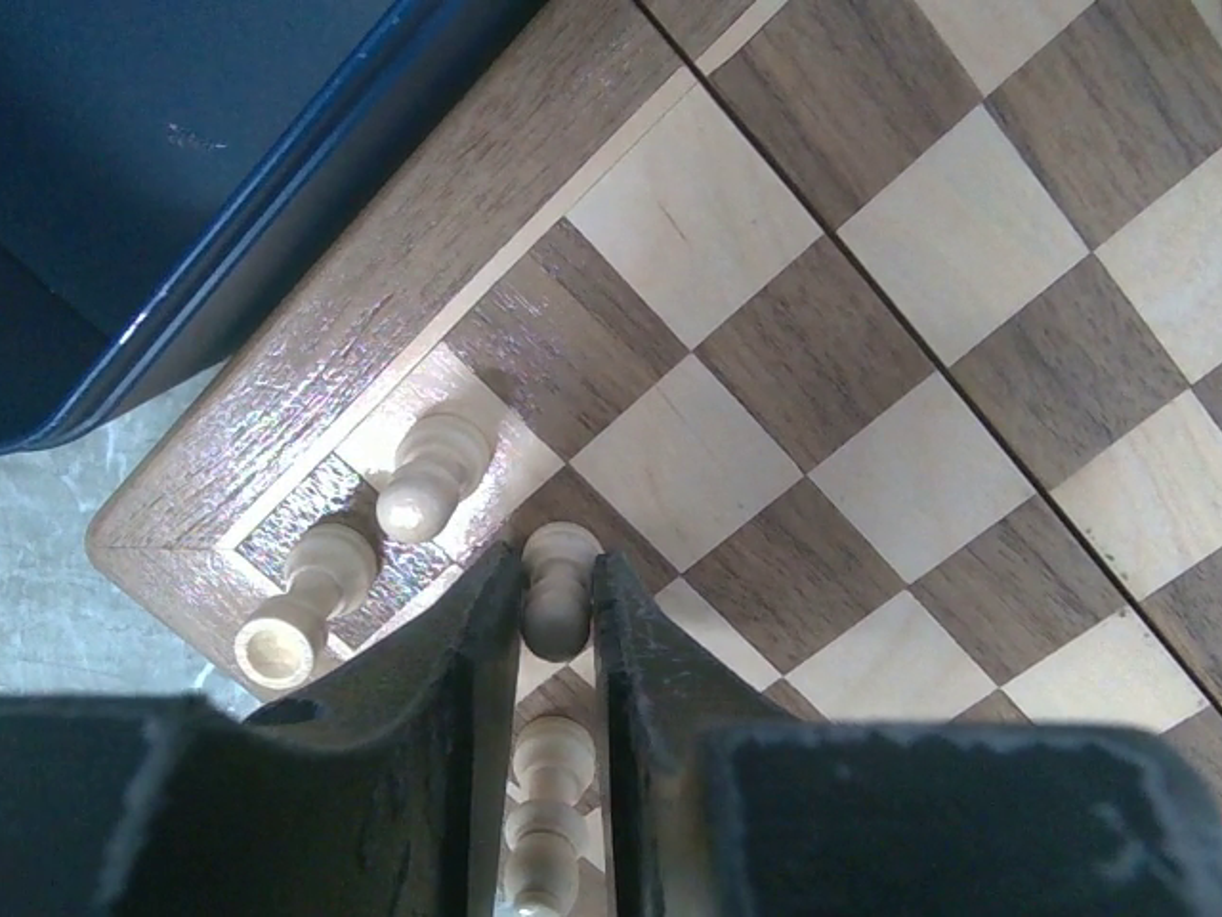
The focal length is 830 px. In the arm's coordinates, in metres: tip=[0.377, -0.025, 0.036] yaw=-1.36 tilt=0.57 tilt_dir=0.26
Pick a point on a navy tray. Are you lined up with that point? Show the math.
Navy tray: pixel (84, 167)
Going straight down, the gripper lands at: (557, 560)
Error right in the picture ≈ -0.092 m
Error up in the picture ≈ 0.068 m
Picture right, in the arm's axes = (cos(yaw), sin(yaw)) = (cos(-1.36), sin(-1.36)) = (0.209, -0.978)
Picture up, in the arm's axes = (-sin(yaw), cos(yaw)) = (0.978, 0.209)
Move = error right × picture right + error up × picture up = -0.092 × (0.209, -0.978) + 0.068 × (0.978, 0.209) = (0.047, 0.104) m
Target = tip + move = (0.377, -0.025) + (0.047, 0.104) = (0.424, 0.079) m
Distance to move = √(0.047² + 0.104²) = 0.114 m
Lined up (within 0.02 m)? 0.114 ≥ 0.02, so no
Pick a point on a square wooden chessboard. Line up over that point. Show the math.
Square wooden chessboard: pixel (900, 295)
Going straight down, the gripper lands at: (557, 560)
Error right in the picture ≈ 0.055 m
Error up in the picture ≈ 0.048 m
Picture right, in the arm's axes = (cos(yaw), sin(yaw)) = (cos(-1.36), sin(-1.36)) = (0.209, -0.978)
Picture up, in the arm's axes = (-sin(yaw), cos(yaw)) = (0.978, 0.209)
Move = error right × picture right + error up × picture up = 0.055 × (0.209, -0.978) + 0.048 × (0.978, 0.209) = (0.058, -0.044) m
Target = tip + move = (0.377, -0.025) + (0.058, -0.044) = (0.435, -0.069) m
Distance to move = √(0.058² + (-0.044)²) = 0.073 m
Lined up before the move (within 0.02 m)? 0.073 ≥ 0.02, so no
